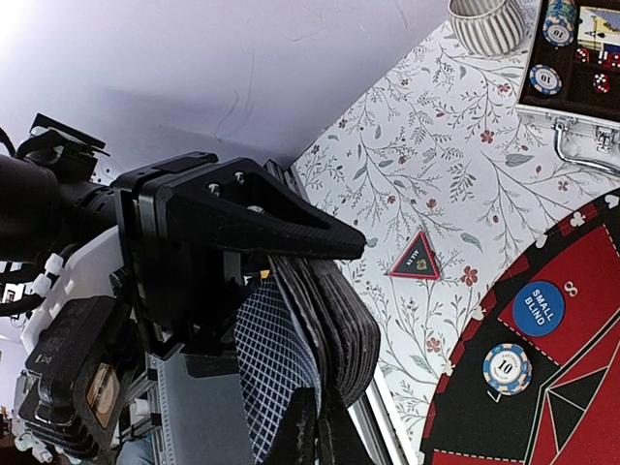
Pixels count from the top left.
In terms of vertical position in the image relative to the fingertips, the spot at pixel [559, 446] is further down.
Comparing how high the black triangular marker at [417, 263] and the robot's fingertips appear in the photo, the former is higher.
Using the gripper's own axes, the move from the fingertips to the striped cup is 8.3 inches right, 7.0 inches up and 12.3 inches forward.
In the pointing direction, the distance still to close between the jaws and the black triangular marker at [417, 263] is 9.3 inches.
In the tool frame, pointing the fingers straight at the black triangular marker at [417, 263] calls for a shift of 4.5 inches right and 3.7 inches down.
